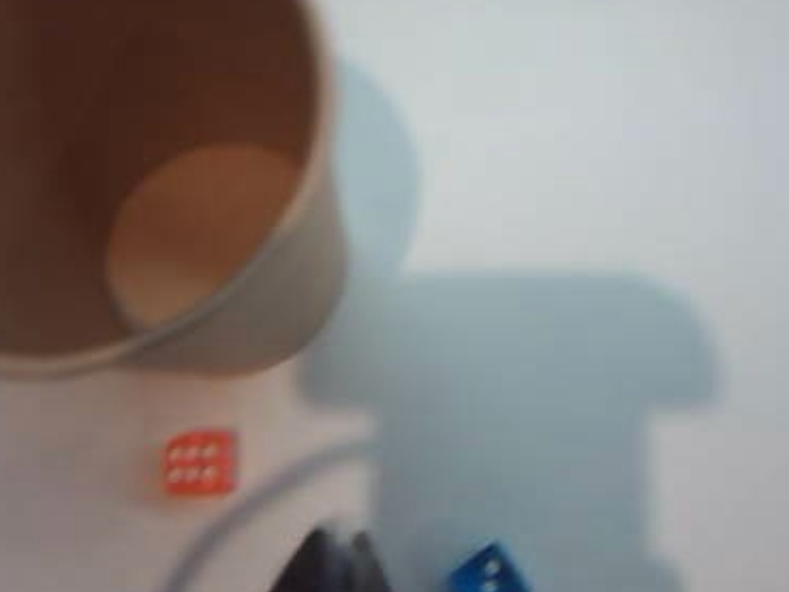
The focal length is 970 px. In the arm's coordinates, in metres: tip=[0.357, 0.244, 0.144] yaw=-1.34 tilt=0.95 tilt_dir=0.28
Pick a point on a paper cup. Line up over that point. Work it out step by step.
Paper cup: pixel (63, 114)
Going straight down, the gripper lands at: (423, 550)
Error right in the image ≈ -0.068 m
Error up in the image ≈ 0.074 m
Image right, in the arm's axes = (cos(yaw), sin(yaw)) = (cos(-1.34), sin(-1.34)) = (0.229, -0.973)
Image up, in the arm's axes = (-sin(yaw), cos(yaw)) = (0.973, 0.229)
Move = error right × image right + error up × image up = -0.068 × (0.229, -0.973) + 0.074 × (0.973, 0.229) = (0.056, 0.083) m
Goal = tip + move = (0.357, 0.244) + (0.056, 0.083) = (0.413, 0.327) m
Length of the move = √(0.056² + 0.083²) = 0.100 m
Already lined up (within 0.02 m)? 0.100 ≥ 0.02, so no
